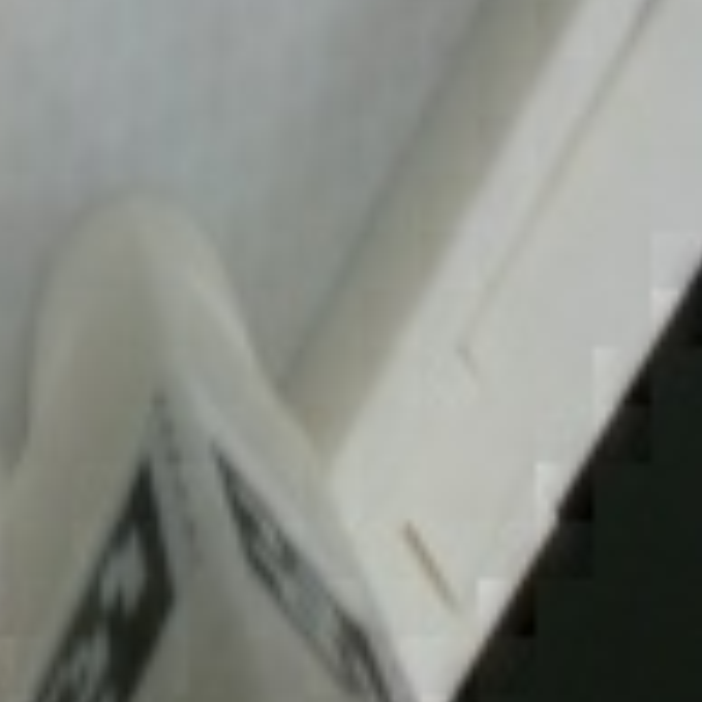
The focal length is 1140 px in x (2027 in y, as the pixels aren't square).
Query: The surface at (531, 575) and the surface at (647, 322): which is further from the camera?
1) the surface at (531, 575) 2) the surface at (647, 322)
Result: 1) the surface at (531, 575)
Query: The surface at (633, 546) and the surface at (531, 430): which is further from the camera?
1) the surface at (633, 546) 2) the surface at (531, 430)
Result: 1) the surface at (633, 546)
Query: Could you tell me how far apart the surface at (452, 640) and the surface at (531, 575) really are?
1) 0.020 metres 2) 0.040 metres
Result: 2) 0.040 metres
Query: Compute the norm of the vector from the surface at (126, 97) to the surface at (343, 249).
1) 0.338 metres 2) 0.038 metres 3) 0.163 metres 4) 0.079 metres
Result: 2) 0.038 metres
